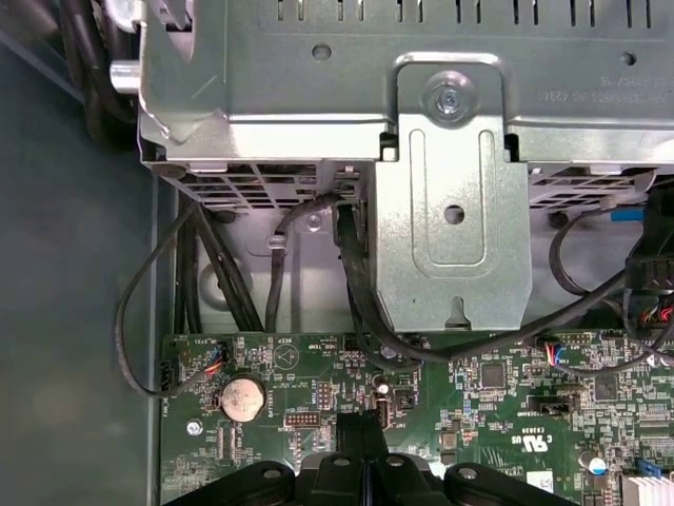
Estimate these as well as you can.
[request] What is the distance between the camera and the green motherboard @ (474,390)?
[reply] ~8.1 in.
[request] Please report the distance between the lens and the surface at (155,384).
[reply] ~7.7 in.
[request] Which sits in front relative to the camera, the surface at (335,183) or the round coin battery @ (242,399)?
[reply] The surface at (335,183).
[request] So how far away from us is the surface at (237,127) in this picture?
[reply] ~5.1 in.
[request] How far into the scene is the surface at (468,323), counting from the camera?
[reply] ~5.0 in.
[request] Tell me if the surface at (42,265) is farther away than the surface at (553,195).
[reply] Nope.
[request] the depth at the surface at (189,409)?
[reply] ~7.9 in.
